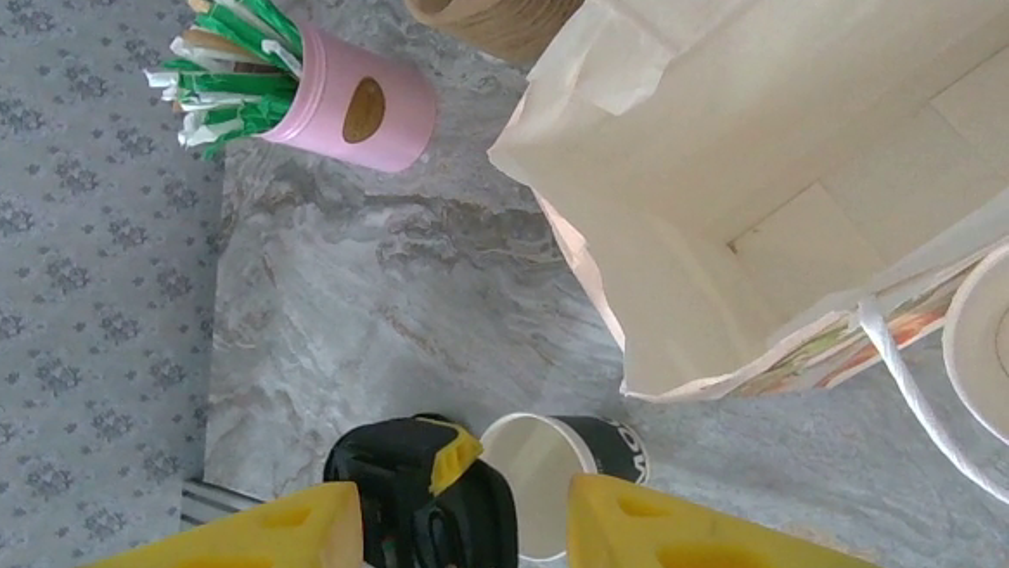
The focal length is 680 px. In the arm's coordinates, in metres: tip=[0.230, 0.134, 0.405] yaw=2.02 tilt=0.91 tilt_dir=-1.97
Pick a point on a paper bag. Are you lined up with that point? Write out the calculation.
Paper bag: pixel (760, 129)
Spot straight below the gripper: (901, 409)
Offset right in the picture: about -0.030 m
Offset up in the picture: about 0.145 m
Picture right, in the arm's axes = (cos(yaw), sin(yaw)) = (cos(2.02), sin(2.02)) = (-0.434, 0.901)
Picture up, in the arm's axes = (-sin(yaw), cos(yaw)) = (-0.901, -0.434)
Move = offset right * picture right + offset up * picture up = -0.030 * (-0.434, 0.901) + 0.145 * (-0.901, -0.434) = (-0.118, -0.090) m
New position = tip + move = (0.230, 0.134) + (-0.118, -0.090) = (0.112, 0.044) m
Length of the move = sqrt((-0.118)^2 + (-0.090)^2) = 0.148 m
Lined up (within 0.02 m)? 0.148 >= 0.02, so no
